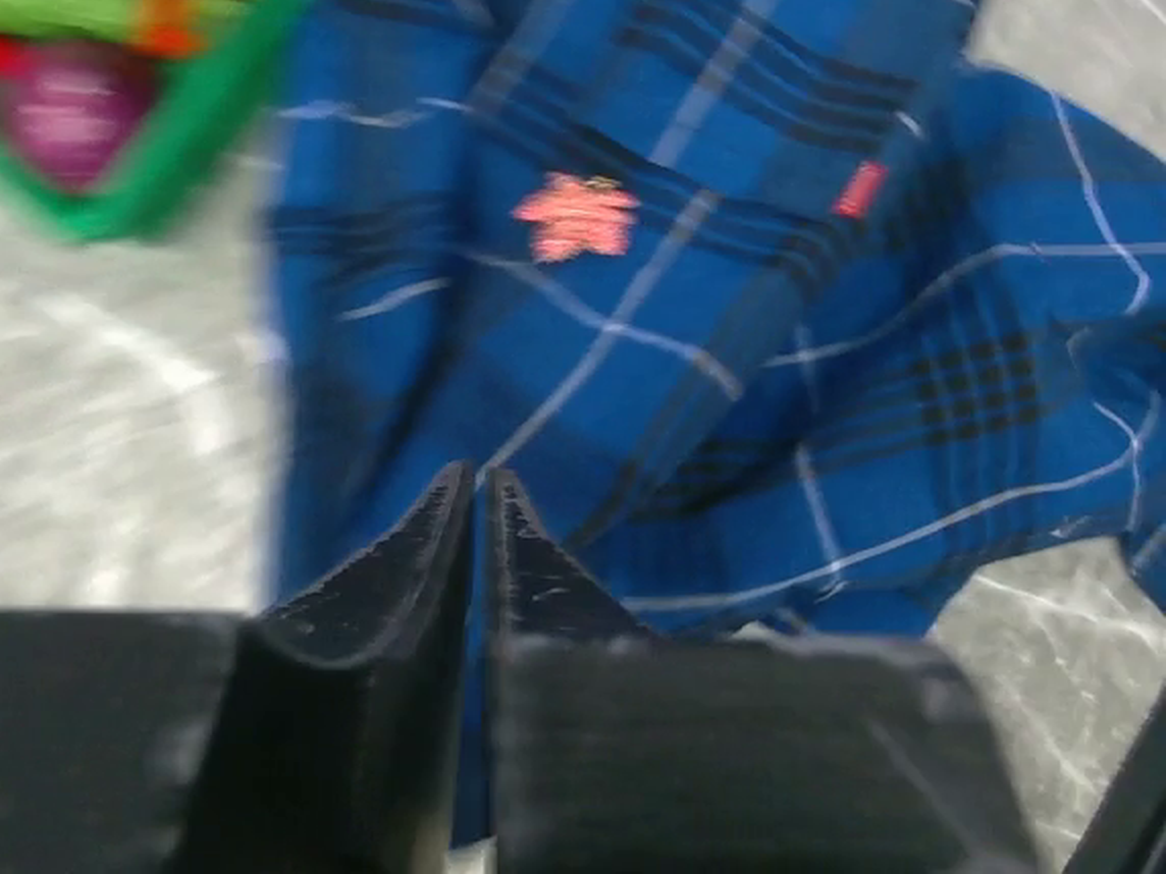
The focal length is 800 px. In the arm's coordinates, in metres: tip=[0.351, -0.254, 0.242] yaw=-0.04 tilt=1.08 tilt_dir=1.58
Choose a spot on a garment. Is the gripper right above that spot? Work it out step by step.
Garment: pixel (861, 373)
Going straight down, the gripper lands at: (550, 526)
Offset right in the picture: about 0.123 m
Offset up in the picture: about 0.056 m
Picture right, in the arm's axes = (cos(yaw), sin(yaw)) = (cos(-0.04), sin(-0.04)) = (0.999, -0.040)
Picture up, in the arm's axes = (-sin(yaw), cos(yaw)) = (0.040, 0.999)
Move = offset right * picture right + offset up * picture up = 0.123 * (0.999, -0.040) + 0.056 * (0.040, 0.999) = (0.125, 0.051) m
New position = tip + move = (0.351, -0.254) + (0.125, 0.051) = (0.476, -0.203) m
Distance to move = sqrt(0.125^2 + 0.051^2) = 0.135 m
Lined up (within 0.02 m)? 0.135 >= 0.02, so no
